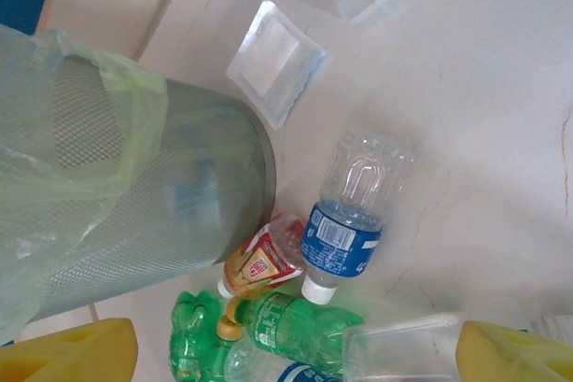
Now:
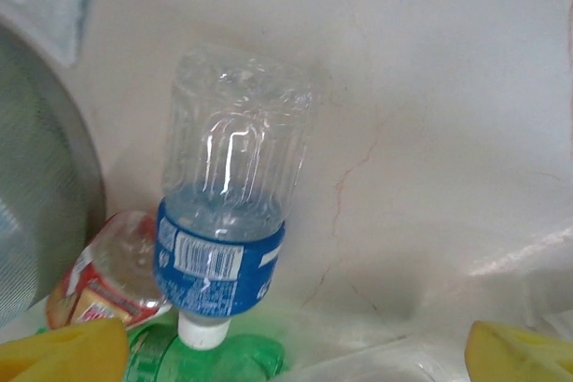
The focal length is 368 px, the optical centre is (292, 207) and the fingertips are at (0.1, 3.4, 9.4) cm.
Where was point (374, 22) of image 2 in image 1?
[451, 126]
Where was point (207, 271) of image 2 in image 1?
[333, 241]
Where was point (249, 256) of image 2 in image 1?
[358, 238]
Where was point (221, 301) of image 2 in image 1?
[336, 262]
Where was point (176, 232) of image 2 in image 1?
[322, 216]
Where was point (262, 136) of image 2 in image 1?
[378, 171]
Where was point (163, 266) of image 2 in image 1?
[309, 236]
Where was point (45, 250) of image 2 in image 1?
[237, 227]
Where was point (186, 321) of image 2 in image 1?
[309, 281]
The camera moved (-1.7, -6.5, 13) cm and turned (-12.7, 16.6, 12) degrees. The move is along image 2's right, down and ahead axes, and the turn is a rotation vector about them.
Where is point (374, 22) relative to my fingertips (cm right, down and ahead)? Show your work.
Same point in image 1: (451, 126)
Lens distortion: small
Corrected for the turn = (451, 126) rotated by (12.7, -16.6, -12) degrees = (315, 23)
Shift in x = 315 - 374 = -59 px
Pixels from centre = 315 - 292 = 23 px
Depth = (focal length · move right - pixels from centre · move ahead) / shift = (368 · (-1.7) - 23 · 13) / (-59) = (-625.6 - 299) / (-59) = -924.6 / (-59) = 15.7 cm
Right of the camera = (x - centre x) · depth / focal length = (374 - 292) · 15.7 / 368 = 3.5 cm
Down from the camera = (y - centre y) · depth / focal length = (22 - 207) · 15.7 / 368 = -7.9 cm
From the fingertips = (right, down, depth) - fingertips = (3.5, -7.9, 15.7) - (0.1, 3.4, 9.4) = (3.4, -11.3, 6.3) cm
Is that point where the fingertips would close? no
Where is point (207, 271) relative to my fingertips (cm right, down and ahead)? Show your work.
Same point in image 1: (333, 241)
Lens distortion: small
Corrected for the turn = (333, 241) rotated by (12.7, -16.6, -12) degrees = (223, 161)
Shift in y = 161 - 271 = -110 px
Pixels from centre = 161 - 207 = -46 px
Depth = (focal length · move down - pixels from centre · move ahead) / shift = (368 · (-6.5) - (-46) · 13) / (-110) = (-2392 - (-598)) / (-110) = -1794 / (-110) = 16.3 cm
Right of the camera = (x - centre x) · depth / focal length = (207 - 292) · 16.3 / 368 = -3.8 cm
Down from the camera = (y - centre y) · depth / focal length = (271 - 207) · 16.3 / 368 = 2.8 cm
From the fingertips = (right, down, depth) - fingertips = (-3.8, 2.8, 16.3) - (0.1, 3.4, 9.4) = (-3.9, -0.6, 6.9) cm
Is that point where the fingertips would close? no
